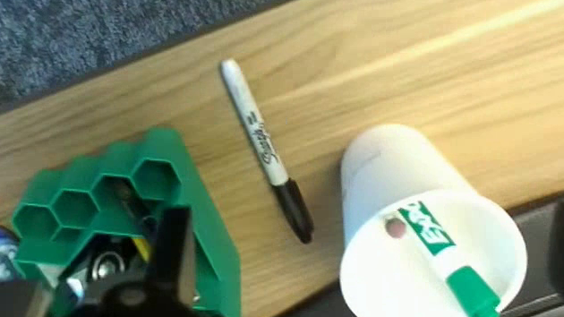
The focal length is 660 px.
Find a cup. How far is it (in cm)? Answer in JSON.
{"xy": [402, 184], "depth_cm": 32.4}
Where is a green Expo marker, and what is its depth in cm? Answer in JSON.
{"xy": [474, 293], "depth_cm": 33.7}
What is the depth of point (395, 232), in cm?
37.1
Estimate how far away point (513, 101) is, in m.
0.404
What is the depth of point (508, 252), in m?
0.335
